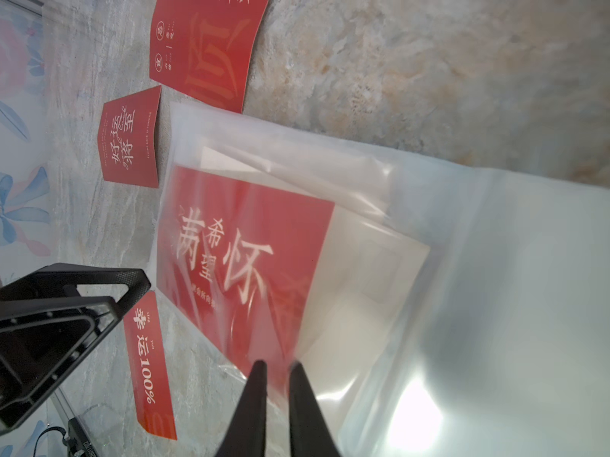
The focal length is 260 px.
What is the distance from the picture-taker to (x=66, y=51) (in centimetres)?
37.8

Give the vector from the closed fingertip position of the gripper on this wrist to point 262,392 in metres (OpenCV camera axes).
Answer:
(-0.005, -0.005, -0.019)

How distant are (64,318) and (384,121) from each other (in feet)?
0.644

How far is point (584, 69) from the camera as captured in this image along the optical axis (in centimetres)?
9.9

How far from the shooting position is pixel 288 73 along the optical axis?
0.161m

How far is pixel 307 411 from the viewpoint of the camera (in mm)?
69

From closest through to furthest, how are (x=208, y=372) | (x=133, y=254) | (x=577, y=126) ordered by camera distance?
(x=577, y=126)
(x=208, y=372)
(x=133, y=254)

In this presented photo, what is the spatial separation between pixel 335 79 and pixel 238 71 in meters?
0.075

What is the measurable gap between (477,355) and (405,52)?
0.129 m

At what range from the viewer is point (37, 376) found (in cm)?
13.2

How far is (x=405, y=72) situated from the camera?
127 millimetres

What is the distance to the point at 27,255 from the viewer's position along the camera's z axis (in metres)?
0.503

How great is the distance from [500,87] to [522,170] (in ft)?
0.106

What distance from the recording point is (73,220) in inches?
15.53

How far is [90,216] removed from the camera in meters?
0.348

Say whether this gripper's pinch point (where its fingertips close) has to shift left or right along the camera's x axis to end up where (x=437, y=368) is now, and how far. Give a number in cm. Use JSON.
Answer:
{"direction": "right", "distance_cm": 6.5}

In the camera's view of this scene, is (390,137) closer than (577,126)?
No

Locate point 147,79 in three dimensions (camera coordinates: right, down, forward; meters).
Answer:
(-0.162, -0.143, 0.249)

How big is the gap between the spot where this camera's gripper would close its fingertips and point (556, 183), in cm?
11.8

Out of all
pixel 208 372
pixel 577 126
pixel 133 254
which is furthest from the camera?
pixel 133 254

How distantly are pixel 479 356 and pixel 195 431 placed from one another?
24.7 cm

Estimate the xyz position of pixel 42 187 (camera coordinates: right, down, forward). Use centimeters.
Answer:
(-58.0, -8.6, 51.4)

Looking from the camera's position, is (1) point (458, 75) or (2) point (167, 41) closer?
(1) point (458, 75)

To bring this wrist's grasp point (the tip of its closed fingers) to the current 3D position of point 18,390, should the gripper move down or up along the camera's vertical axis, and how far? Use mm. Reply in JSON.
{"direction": "down", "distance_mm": 33}

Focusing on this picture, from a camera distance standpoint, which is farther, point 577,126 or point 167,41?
point 167,41

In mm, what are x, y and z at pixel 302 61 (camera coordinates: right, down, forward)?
(-3, -94, 155)

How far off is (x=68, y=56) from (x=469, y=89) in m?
0.553
